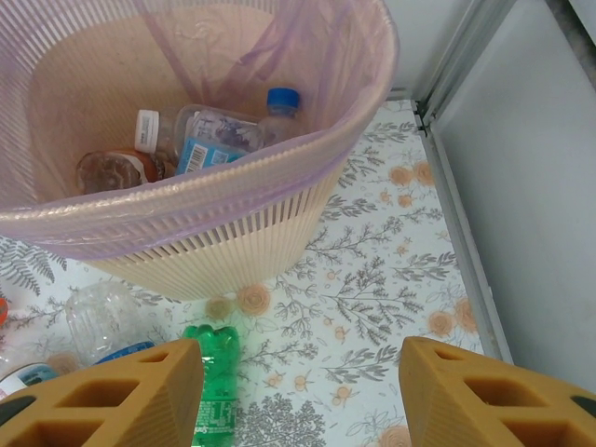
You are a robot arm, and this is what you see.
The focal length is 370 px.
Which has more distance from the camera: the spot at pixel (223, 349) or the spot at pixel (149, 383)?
The spot at pixel (223, 349).
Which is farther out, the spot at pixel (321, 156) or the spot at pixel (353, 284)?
The spot at pixel (353, 284).
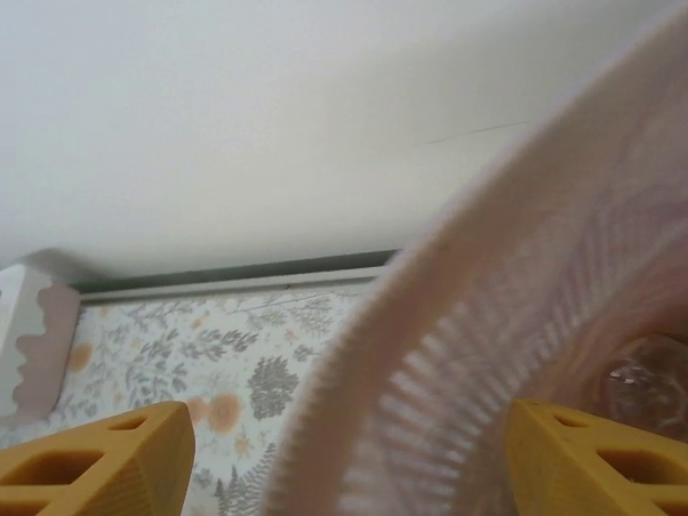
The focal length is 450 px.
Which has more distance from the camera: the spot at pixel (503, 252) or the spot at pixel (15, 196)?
The spot at pixel (15, 196).
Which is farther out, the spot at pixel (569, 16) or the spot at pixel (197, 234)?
The spot at pixel (197, 234).
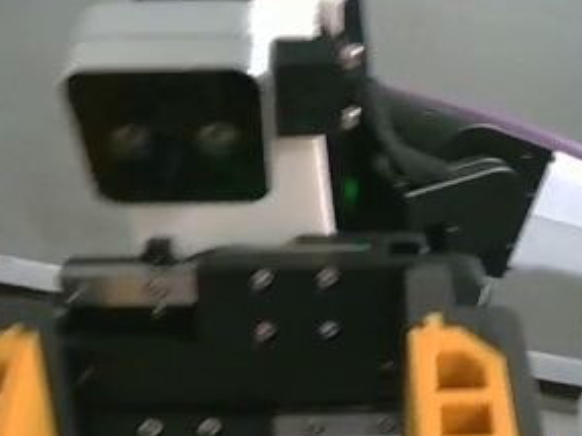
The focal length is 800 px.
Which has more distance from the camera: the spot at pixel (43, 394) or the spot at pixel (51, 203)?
The spot at pixel (51, 203).
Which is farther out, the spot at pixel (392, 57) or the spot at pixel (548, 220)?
The spot at pixel (392, 57).
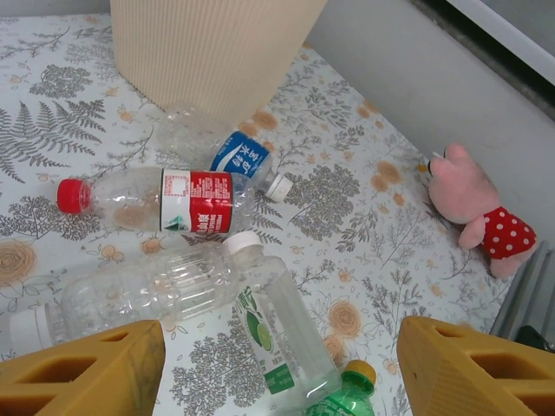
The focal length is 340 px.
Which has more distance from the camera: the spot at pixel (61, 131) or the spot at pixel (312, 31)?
The spot at pixel (312, 31).
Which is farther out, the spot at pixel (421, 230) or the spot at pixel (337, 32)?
The spot at pixel (337, 32).
